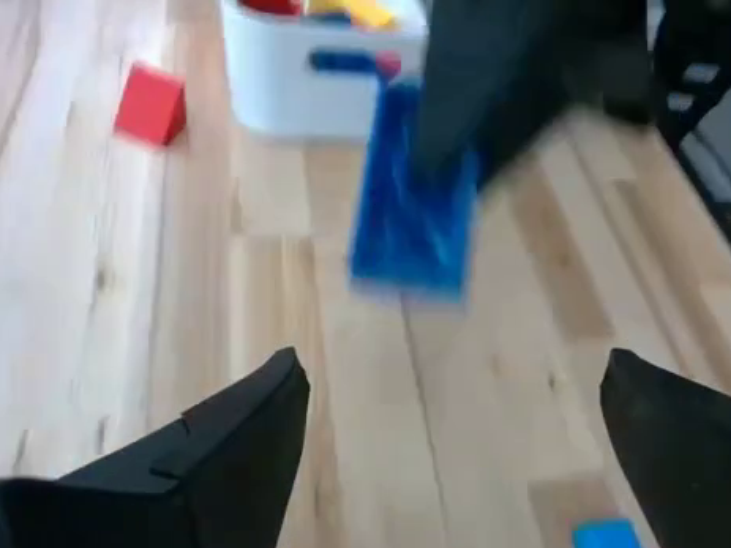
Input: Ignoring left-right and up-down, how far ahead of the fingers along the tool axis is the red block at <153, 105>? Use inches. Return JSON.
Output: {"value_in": 8.2}
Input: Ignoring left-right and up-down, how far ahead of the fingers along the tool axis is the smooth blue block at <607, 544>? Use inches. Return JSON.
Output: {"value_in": 2.8}
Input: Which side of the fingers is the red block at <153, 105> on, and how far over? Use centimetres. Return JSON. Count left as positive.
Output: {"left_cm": 15.3}
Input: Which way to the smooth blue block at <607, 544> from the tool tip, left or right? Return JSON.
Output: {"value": "right"}
